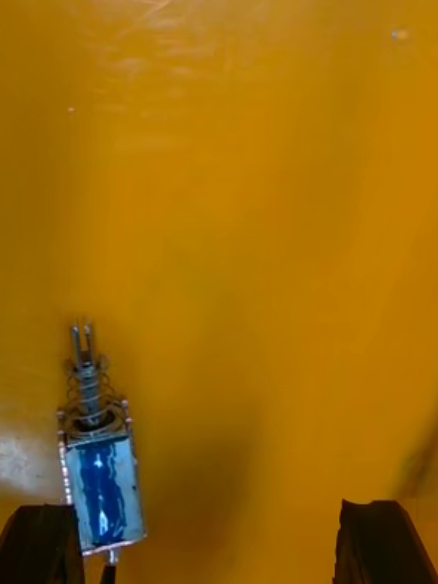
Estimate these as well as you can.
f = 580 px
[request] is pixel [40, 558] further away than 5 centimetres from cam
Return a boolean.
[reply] True
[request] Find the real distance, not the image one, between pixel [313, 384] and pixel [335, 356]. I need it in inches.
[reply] That's roughly 0.4 inches.
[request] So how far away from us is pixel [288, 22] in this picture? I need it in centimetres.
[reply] Pixel [288, 22] sits about 10.7 centimetres away.
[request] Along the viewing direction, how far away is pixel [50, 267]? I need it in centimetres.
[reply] That's 11.8 centimetres.
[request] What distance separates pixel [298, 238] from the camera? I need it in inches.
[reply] Somewhere near 5.1 inches.
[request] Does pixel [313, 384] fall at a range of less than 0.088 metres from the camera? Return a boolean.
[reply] False
